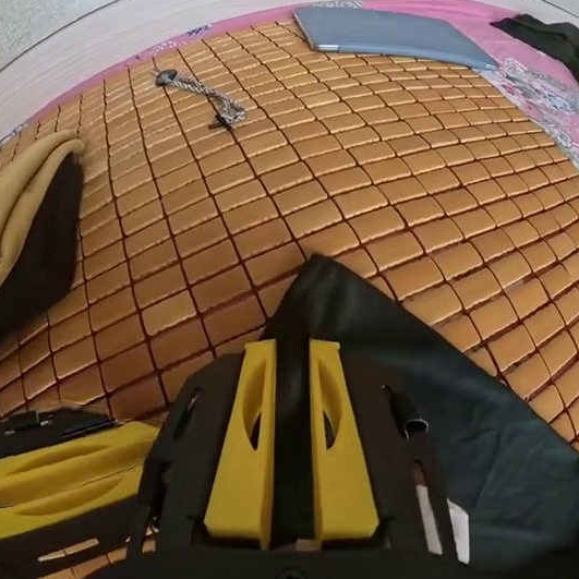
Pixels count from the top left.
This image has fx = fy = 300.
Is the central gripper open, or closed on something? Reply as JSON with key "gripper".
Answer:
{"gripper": "closed"}
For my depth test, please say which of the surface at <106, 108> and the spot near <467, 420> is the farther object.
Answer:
The surface at <106, 108>
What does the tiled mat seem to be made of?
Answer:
It seems to be made of bamboo or wood pieces.
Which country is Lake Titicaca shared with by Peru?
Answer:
Peru shares Lake Titicaca with Bolivia.
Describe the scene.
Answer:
A gripper with yellow fingers holds a piece of black material over a mat of brown rectangular tiles. A flat grey object, a short braided cord and a tan and black item lie around the mat. Pink patterned fabric shows at the far edge.
